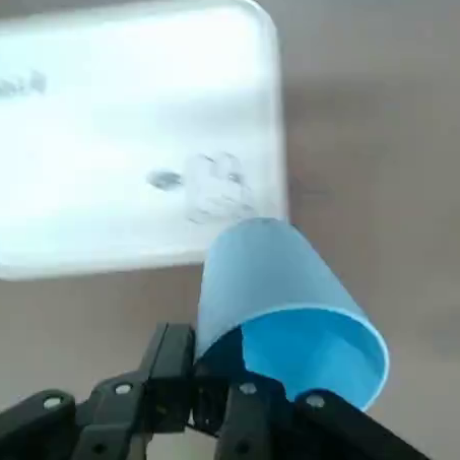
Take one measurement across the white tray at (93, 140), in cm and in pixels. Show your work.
Actual size ≈ 22.7 cm
Edges: (80, 11), (111, 268)
Apparent size = √((111 − 80)² + (268 − 11)²) = 259 px
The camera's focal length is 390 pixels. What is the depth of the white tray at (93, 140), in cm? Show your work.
Distance from the camera = focal length × actual size / apparent size = 390 × 22.7 / 259 = 34.2 cm
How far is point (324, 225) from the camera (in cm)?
36.9
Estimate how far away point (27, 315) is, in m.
0.417
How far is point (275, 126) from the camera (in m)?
0.332
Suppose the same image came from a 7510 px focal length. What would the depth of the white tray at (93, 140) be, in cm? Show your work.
Distance from the camera = focal length × actual size / apparent size = 7510 × 22.7 / 259 = 658.2 cm
